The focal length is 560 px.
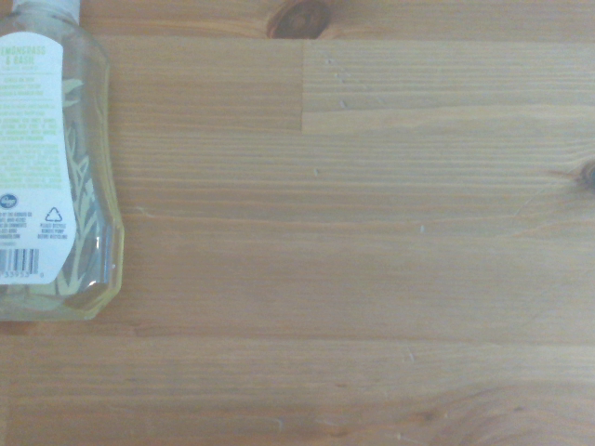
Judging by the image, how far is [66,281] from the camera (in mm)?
228

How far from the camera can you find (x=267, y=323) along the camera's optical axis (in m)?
0.24

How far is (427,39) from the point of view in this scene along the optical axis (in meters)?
0.27

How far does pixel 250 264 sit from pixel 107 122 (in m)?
0.09

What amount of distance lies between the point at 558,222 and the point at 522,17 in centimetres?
9.9

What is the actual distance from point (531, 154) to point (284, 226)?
117 mm

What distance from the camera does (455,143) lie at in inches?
10.17

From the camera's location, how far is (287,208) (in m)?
0.25

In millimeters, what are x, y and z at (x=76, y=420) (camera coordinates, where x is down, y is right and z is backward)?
(80, -92, -239)

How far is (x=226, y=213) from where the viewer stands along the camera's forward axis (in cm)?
25.4

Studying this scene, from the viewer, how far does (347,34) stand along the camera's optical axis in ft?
0.88

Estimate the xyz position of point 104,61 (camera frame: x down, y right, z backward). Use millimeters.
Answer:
(-76, -86, -257)

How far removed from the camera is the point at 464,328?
24.4 centimetres

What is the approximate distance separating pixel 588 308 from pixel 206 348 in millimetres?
166

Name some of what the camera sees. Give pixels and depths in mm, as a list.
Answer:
- sanitizer [56, 167]: 232 mm
